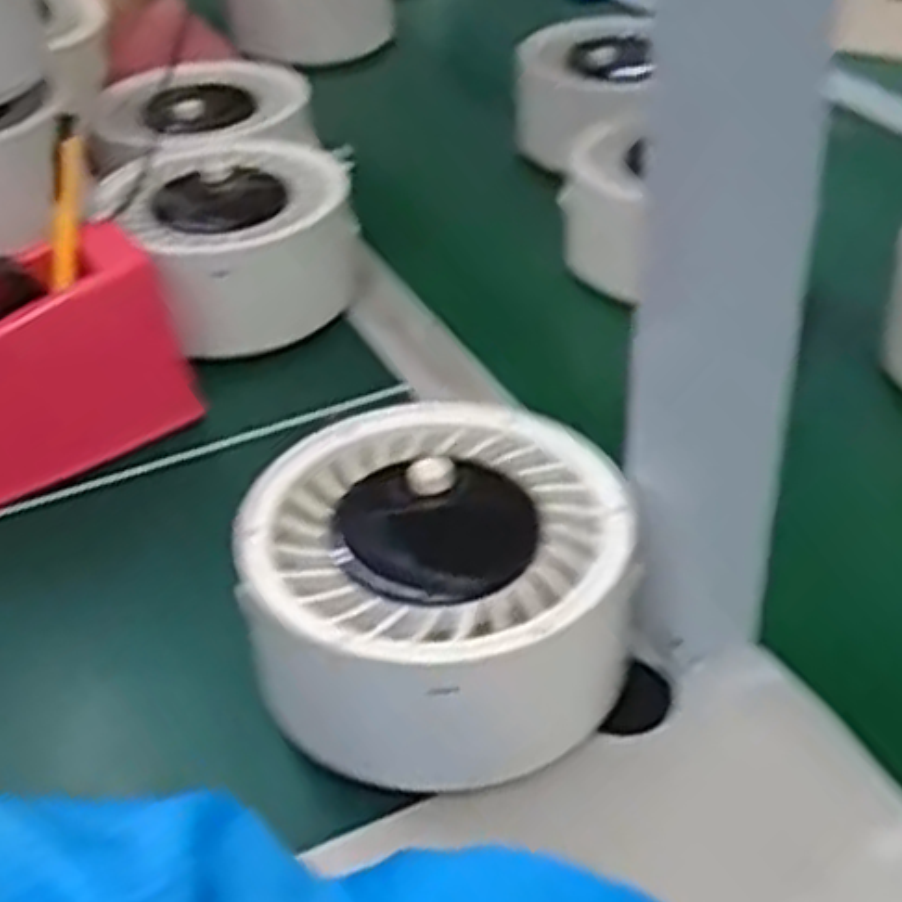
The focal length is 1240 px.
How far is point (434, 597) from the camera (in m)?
0.431
